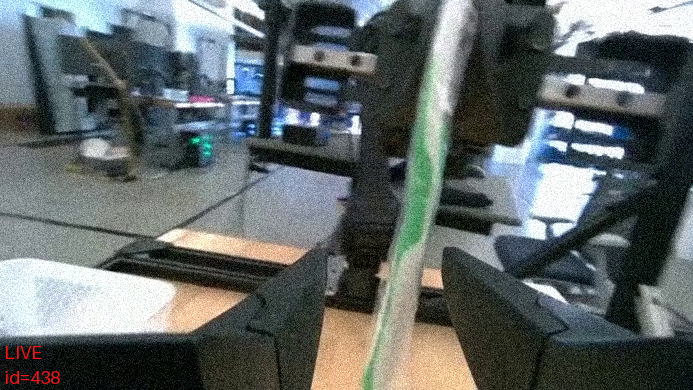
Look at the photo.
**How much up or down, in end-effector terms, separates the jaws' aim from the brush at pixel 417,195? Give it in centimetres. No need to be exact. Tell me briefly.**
A correction of 2 centimeters up.

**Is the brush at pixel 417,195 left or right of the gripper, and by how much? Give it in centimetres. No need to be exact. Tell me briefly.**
From here, 1 centimeter to the right.

